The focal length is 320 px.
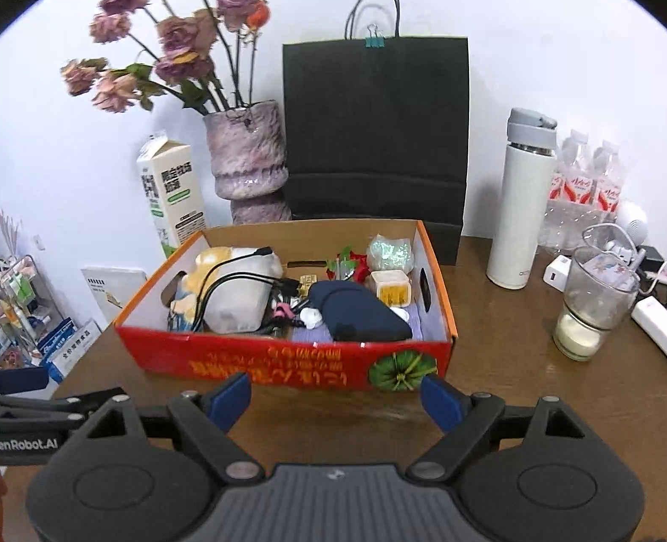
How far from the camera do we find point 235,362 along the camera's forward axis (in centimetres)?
26.2

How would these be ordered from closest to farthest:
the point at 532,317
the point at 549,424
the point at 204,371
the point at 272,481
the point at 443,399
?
the point at 272,481 → the point at 549,424 → the point at 443,399 → the point at 204,371 → the point at 532,317

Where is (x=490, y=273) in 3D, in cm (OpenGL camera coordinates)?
(22.0, 0.1, -40.4)

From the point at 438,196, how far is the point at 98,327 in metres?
1.512

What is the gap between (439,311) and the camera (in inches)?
10.53

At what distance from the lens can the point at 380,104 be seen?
371 mm

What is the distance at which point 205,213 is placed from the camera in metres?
0.486

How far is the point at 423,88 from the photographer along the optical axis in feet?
1.115

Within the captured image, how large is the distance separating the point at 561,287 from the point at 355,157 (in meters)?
0.350

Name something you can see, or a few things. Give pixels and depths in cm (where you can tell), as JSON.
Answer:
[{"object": "white power strip", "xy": [654, 323]}, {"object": "candle", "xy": [591, 311], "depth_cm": 24.3}]

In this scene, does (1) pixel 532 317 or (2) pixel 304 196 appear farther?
(2) pixel 304 196

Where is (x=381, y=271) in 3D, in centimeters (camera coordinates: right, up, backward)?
(5.7, 0.0, -36.9)

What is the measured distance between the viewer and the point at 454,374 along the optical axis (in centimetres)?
28.1

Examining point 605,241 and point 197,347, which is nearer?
point 197,347

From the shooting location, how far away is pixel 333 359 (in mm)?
242

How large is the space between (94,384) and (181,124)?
528 mm

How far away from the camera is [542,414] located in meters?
0.069

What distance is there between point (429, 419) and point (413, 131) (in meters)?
0.338
